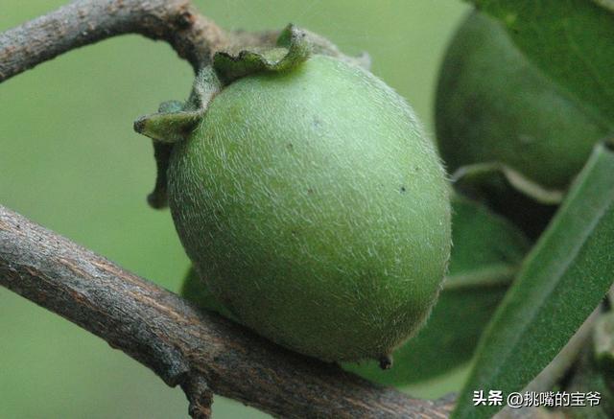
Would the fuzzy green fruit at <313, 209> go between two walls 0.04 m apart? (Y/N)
Y
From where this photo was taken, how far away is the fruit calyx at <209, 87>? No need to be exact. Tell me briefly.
Maybe 0.13 m.
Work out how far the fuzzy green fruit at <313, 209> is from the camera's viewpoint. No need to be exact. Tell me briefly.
0.12 m, roughly.
